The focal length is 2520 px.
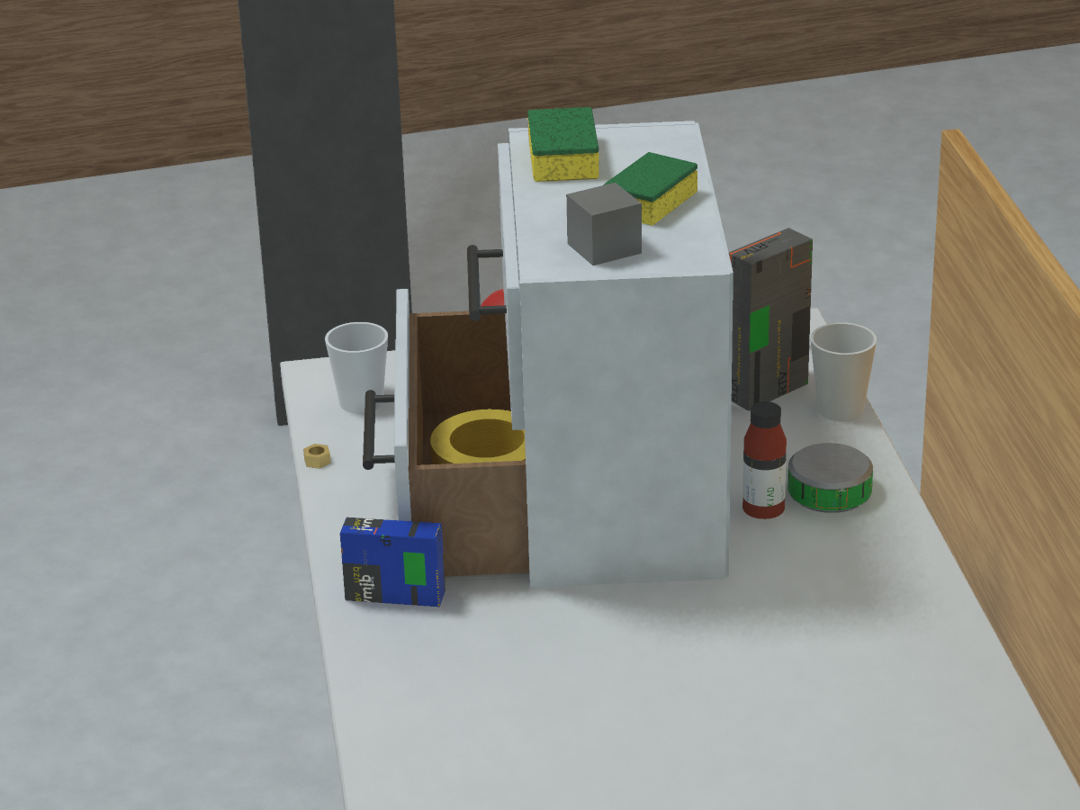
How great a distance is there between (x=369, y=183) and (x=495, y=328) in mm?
1585

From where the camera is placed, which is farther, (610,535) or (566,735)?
(610,535)

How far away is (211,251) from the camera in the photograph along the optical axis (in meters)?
4.970

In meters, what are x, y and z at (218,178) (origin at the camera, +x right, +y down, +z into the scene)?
(-0.673, -0.473, 5.260)

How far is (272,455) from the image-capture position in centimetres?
429.6

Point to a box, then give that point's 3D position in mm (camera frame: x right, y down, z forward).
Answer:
(770,317), at (244, -93, 2655)

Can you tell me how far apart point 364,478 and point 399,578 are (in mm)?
236

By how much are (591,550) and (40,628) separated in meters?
1.699

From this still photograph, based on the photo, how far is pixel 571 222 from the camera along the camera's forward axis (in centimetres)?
229.7

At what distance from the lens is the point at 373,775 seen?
7.145 feet

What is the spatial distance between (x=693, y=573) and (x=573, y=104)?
319.3 cm

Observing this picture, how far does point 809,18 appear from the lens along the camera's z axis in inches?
218.65

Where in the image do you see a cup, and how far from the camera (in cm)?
(841, 369), 262.8 cm

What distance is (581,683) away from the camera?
7.492 feet

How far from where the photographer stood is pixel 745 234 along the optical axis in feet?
16.316

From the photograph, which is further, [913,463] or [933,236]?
[933,236]

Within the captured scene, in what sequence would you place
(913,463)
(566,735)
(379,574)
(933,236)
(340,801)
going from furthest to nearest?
(933,236) → (913,463) → (340,801) → (379,574) → (566,735)

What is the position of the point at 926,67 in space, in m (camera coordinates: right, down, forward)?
(0.872, -0.762, 5.672)

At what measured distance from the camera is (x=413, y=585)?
2.385 metres
